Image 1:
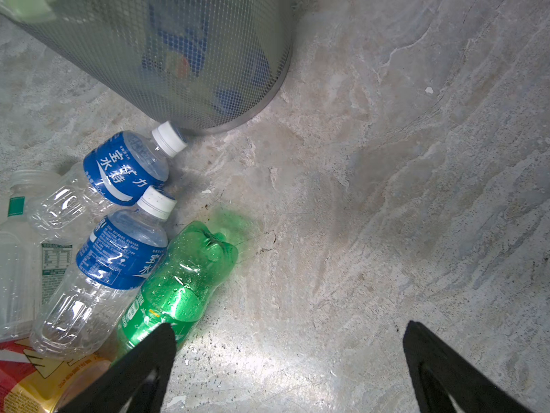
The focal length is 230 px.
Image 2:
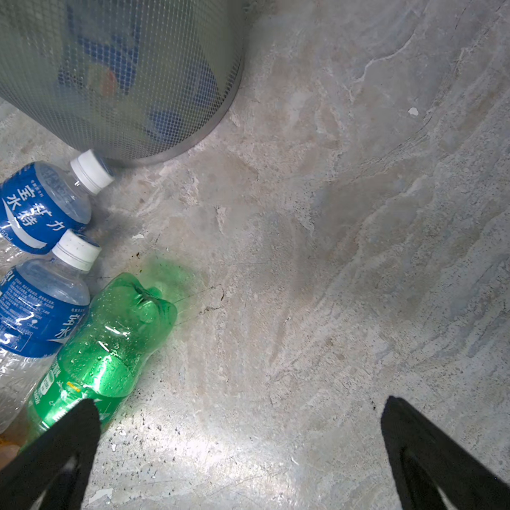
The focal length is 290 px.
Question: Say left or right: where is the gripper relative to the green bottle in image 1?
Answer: right

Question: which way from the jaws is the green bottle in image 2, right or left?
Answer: left

